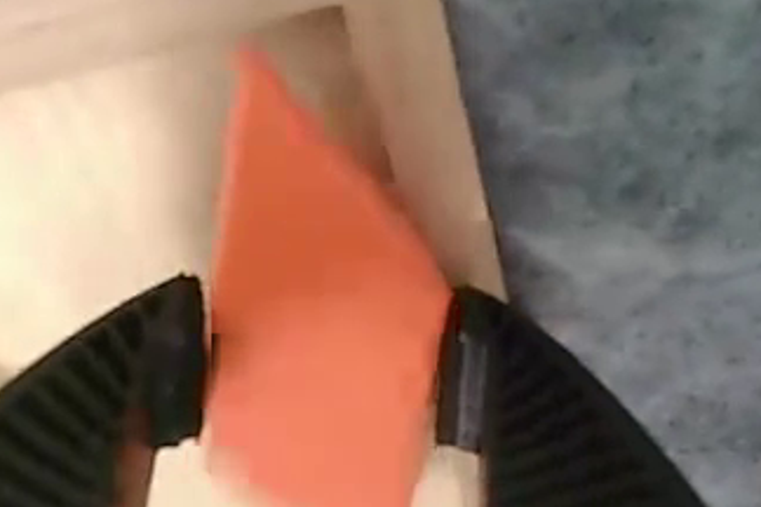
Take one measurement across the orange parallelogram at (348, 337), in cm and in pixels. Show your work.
Real size ≈ 2.6 cm
Opposite edges: (212, 324), (436, 346)
Size in the image = √((436 − 212)² + (346 − 324)²) = 225 px
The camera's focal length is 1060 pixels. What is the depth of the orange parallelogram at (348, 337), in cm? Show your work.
Depth = focal length × real size / size in the image = 1060 × 2.6 / 225 = 12.2 cm
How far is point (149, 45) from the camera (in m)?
0.109
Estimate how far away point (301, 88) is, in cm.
11.7
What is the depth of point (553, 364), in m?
0.109
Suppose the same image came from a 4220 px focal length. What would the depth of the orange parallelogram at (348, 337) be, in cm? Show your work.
Depth = focal length × real size / size in the image = 4220 × 2.6 / 225 = 48.8 cm
